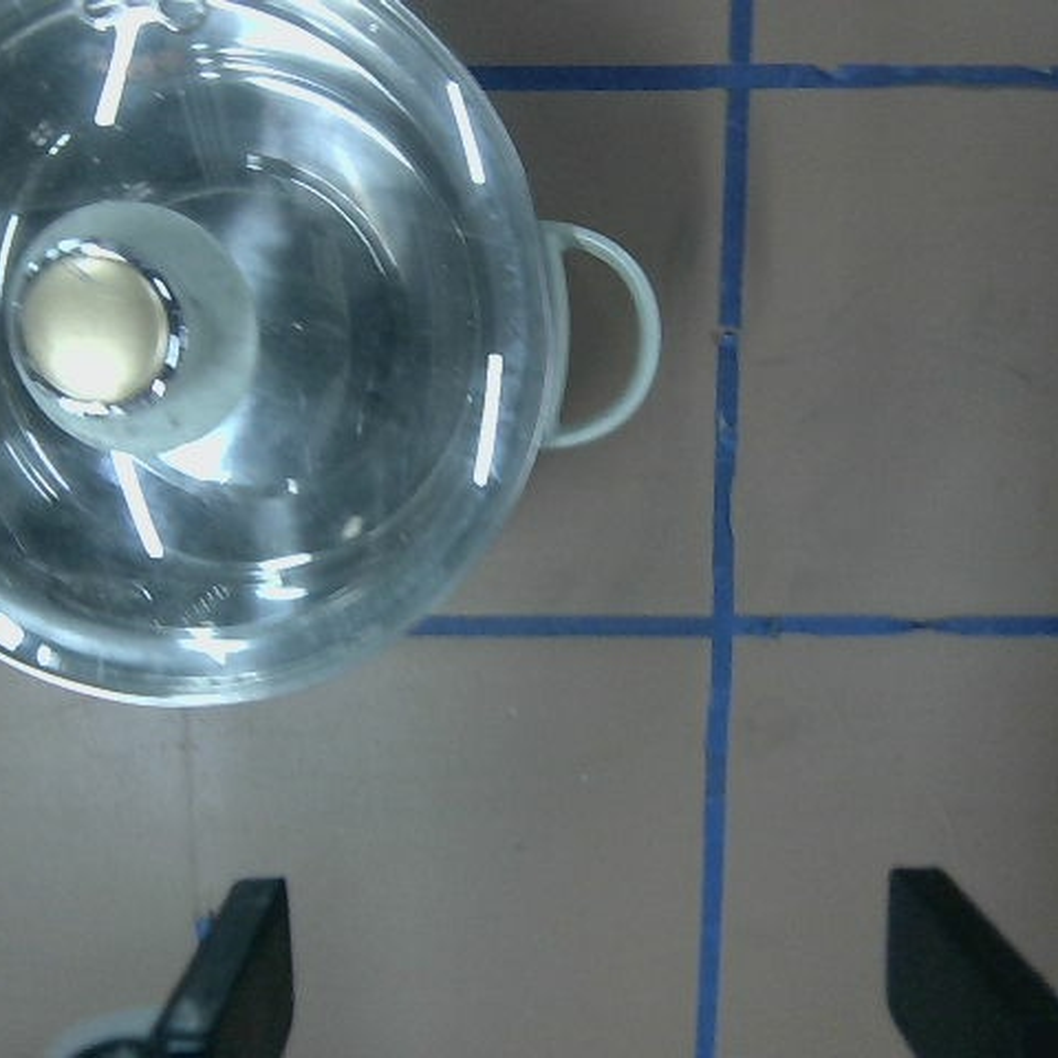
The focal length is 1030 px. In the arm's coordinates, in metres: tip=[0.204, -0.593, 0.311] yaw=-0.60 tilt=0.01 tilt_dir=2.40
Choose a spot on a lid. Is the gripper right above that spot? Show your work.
Lid: at (177, 384)
Going straight down, the gripper lands at: (539, 580)
Offset right in the picture ≈ -0.098 m
Offset up in the picture ≈ 0.085 m
Picture right, in the arm's axes = (cos(yaw), sin(yaw)) = (cos(-0.60), sin(-0.60)) = (0.825, -0.565)
Picture up, in the arm's axes = (-sin(yaw), cos(yaw)) = (0.565, 0.825)
Move = offset right · picture right + offset up · picture up = -0.098 · (0.825, -0.565) + 0.085 · (0.565, 0.825) = (-0.033, 0.125) m
Target = tip + move = (0.204, -0.593) + (-0.033, 0.125) = (0.171, -0.468) m
Distance to move = √((-0.033)² + 0.125²) = 0.129 m
Lined up (within 0.02 m)? 0.129 ≥ 0.02, so no
